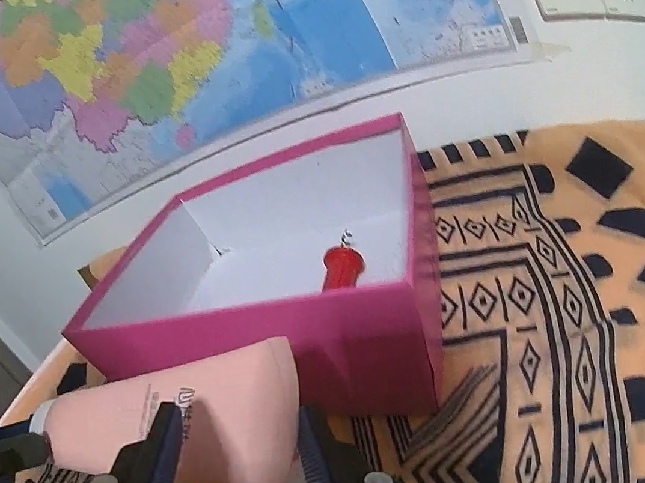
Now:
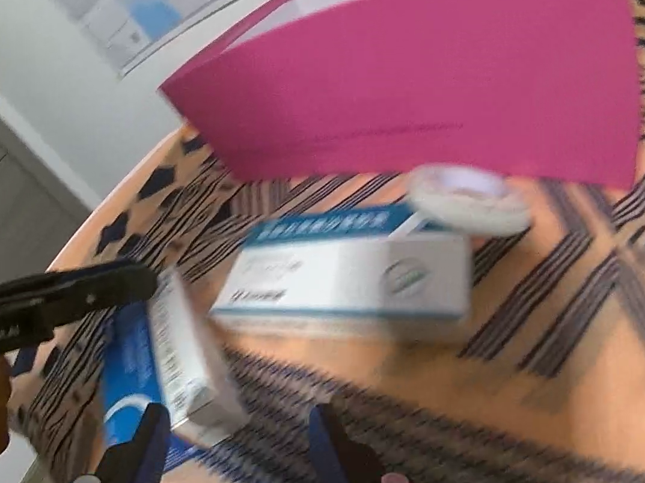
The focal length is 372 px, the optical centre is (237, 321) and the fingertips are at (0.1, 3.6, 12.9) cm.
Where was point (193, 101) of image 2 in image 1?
[89, 340]
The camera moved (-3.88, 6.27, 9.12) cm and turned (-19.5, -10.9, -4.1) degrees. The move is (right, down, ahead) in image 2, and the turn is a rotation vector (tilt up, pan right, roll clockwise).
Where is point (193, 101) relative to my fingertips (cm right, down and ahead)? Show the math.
Match in image 1: (89, 340)
Lens distortion: too large to triangulate
Depth ≈ 22.2 cm
Right of the camera ≈ -3.0 cm
Down from the camera ≈ -15.2 cm
Offset = (right, down, depth) - fingertips = (-3.0, -15.2, 22.2) - (0.1, 3.6, 12.9) = (-3.1, -18.8, 9.3) cm
Would closing now pinch that exact spot? no
